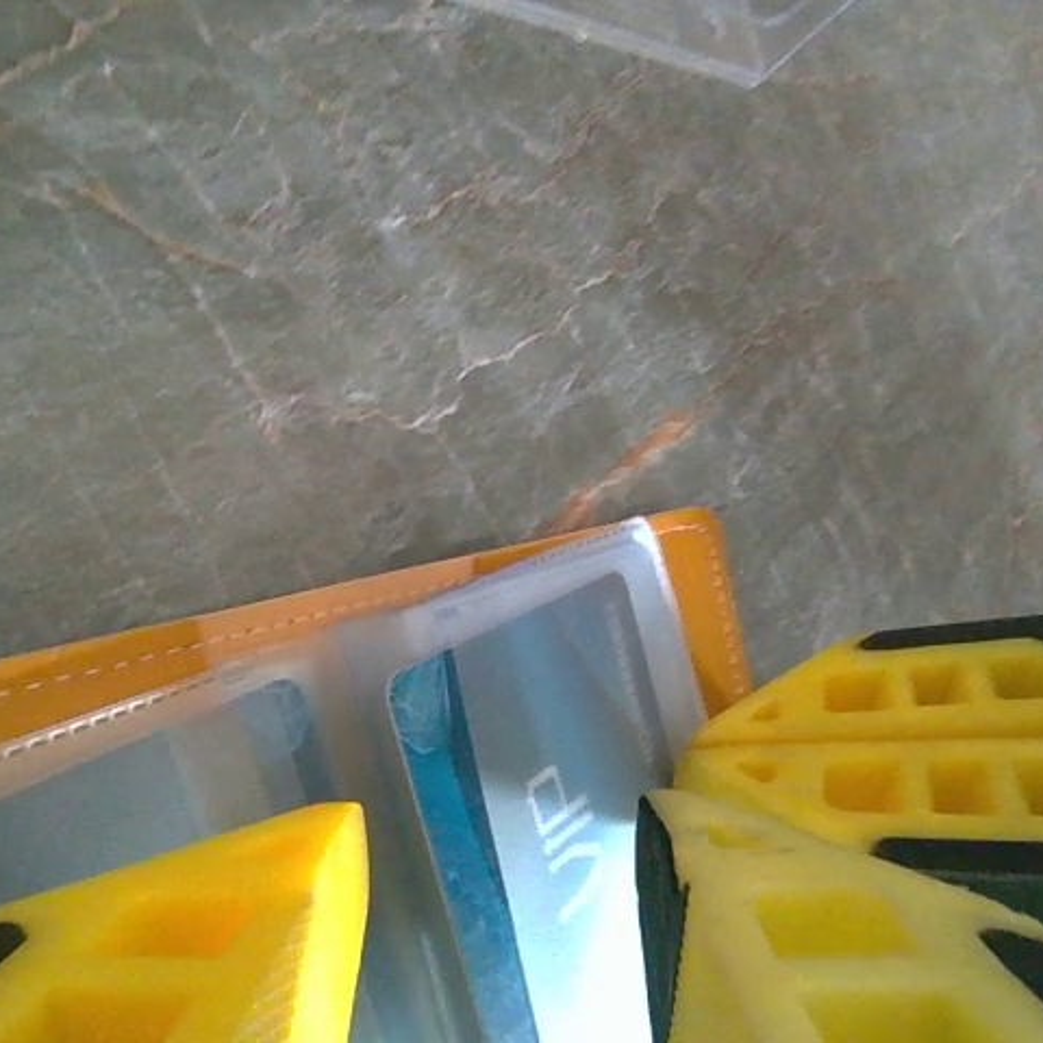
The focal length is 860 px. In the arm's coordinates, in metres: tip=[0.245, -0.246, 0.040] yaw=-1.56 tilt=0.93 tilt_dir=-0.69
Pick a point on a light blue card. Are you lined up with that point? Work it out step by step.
Light blue card: pixel (555, 848)
Going straight down, the gripper lands at: (368, 816)
Offset right in the picture: about 0.026 m
Offset up in the picture: about -0.005 m
Picture right, in the arm's axes = (cos(yaw), sin(yaw)) = (cos(-1.56), sin(-1.56)) = (0.011, -1.000)
Picture up, in the arm's axes = (-sin(yaw), cos(yaw)) = (1.000, 0.011)
Move = offset right * picture right + offset up * picture up = 0.026 * (0.011, -1.000) + (-0.005) * (1.000, 0.011) = (-0.005, -0.026) m
Target = tip + move = (0.245, -0.246) + (-0.005, -0.026) = (0.240, -0.272) m
Distance to move = sqrt((-0.005)^2 + (-0.026)^2) = 0.026 m
Lined up (within 0.02 m)? 0.026 >= 0.02, so no
